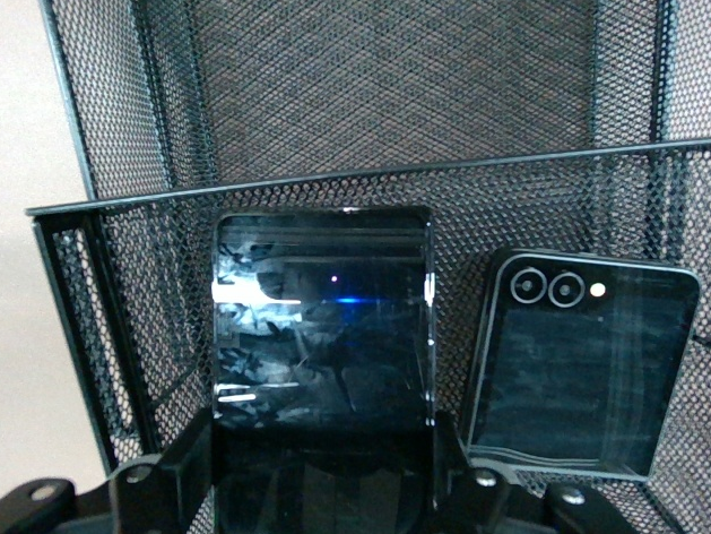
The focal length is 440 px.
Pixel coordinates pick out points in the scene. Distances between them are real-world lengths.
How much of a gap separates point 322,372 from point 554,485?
68 millimetres

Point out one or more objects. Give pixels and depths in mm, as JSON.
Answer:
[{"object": "glossy black phone", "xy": [323, 335], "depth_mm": 134}, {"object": "folded black phone", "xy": [580, 381], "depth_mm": 153}]

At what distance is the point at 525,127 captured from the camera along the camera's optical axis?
0.267m

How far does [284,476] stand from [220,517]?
2.4cm

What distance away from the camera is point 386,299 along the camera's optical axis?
5.22 inches

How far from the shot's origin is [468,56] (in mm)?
258

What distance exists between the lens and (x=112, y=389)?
0.155m

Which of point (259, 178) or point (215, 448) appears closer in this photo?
point (215, 448)

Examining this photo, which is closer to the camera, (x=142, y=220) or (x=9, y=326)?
(x=142, y=220)

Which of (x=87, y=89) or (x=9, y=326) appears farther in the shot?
(x=9, y=326)

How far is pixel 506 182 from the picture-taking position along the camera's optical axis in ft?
0.899

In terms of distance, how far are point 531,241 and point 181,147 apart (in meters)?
0.218

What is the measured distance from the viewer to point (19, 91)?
10.42 inches

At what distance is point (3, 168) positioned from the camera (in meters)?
0.275

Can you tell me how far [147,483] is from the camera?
0.349 feet

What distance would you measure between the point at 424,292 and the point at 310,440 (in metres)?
0.057

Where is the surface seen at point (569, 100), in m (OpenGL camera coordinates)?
(0.130, 0.101, -0.264)

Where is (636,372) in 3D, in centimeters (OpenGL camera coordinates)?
(9.9, -3.7, -15.1)
